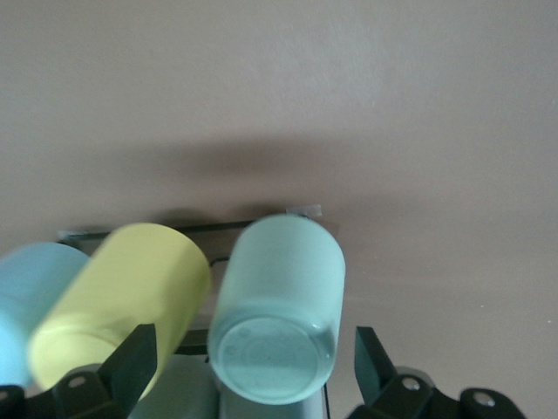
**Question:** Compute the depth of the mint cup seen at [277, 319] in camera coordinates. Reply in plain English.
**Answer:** The mint cup seen at [277, 319] has a depth from the camera of 0.141 m.

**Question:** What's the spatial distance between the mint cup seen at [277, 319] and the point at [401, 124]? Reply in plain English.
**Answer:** distance from the mint cup seen at [277, 319] to the point at [401, 124] is roughly 0.203 m

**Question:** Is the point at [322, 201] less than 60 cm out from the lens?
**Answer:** yes

